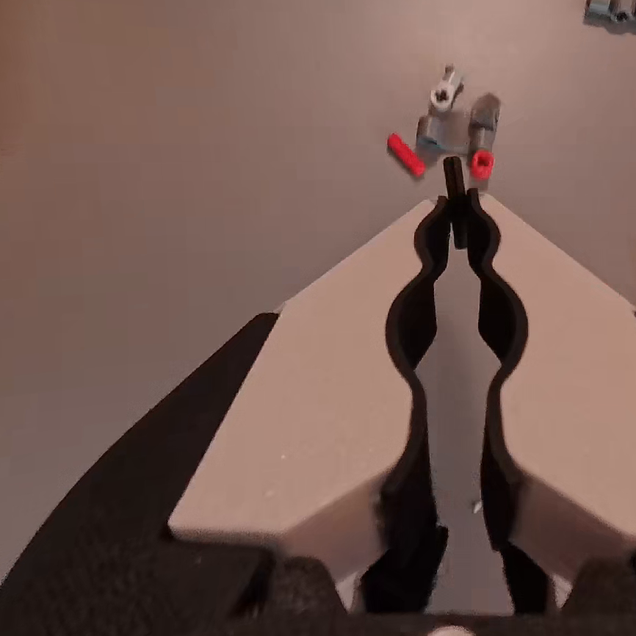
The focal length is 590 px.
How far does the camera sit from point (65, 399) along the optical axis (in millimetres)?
205

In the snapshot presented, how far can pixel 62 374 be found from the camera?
0.676 feet

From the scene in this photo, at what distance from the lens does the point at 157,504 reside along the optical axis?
0.075 metres

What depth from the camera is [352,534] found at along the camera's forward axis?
72 millimetres

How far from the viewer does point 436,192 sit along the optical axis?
0.189 m

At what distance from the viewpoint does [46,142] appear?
0.212 metres

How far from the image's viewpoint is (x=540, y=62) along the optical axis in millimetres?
185

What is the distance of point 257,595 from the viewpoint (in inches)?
2.57

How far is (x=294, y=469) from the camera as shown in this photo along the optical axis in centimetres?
7.5

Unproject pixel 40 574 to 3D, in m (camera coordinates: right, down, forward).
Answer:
(-0.025, 0.025, 0.071)
